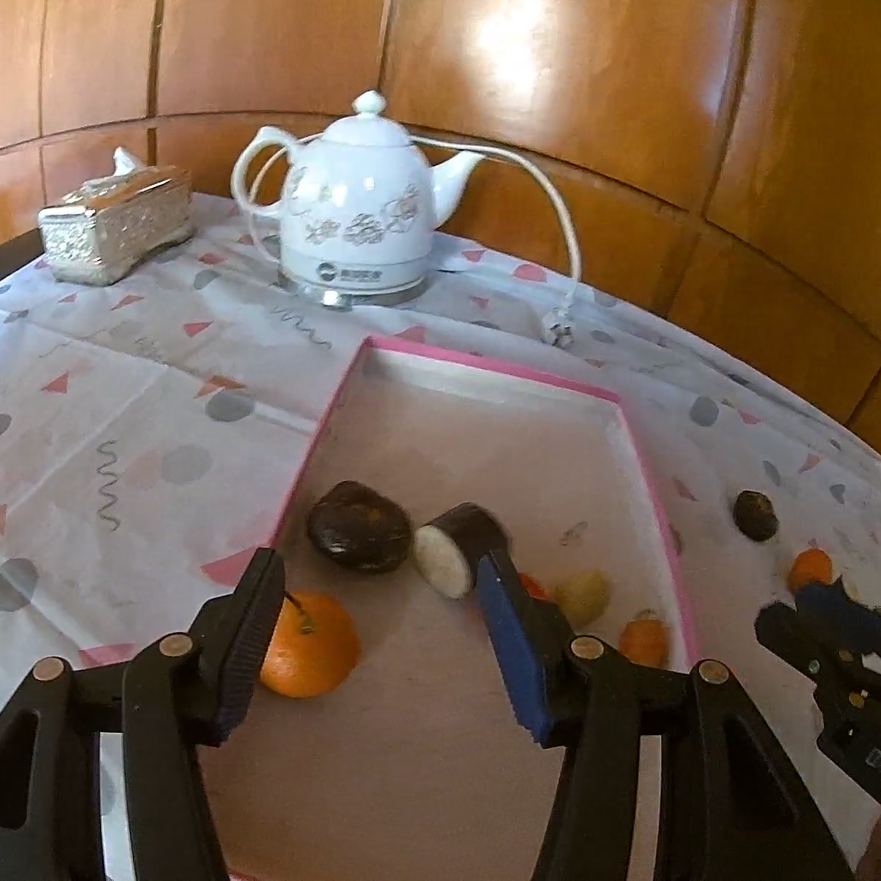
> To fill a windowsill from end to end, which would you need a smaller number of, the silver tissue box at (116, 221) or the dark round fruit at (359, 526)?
the silver tissue box
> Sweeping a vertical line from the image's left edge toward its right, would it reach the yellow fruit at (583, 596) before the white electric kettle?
no
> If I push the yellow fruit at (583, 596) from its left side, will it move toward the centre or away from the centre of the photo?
away from the centre
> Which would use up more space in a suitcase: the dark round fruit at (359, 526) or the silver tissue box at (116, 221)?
the silver tissue box
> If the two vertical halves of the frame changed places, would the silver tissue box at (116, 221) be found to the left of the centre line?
no
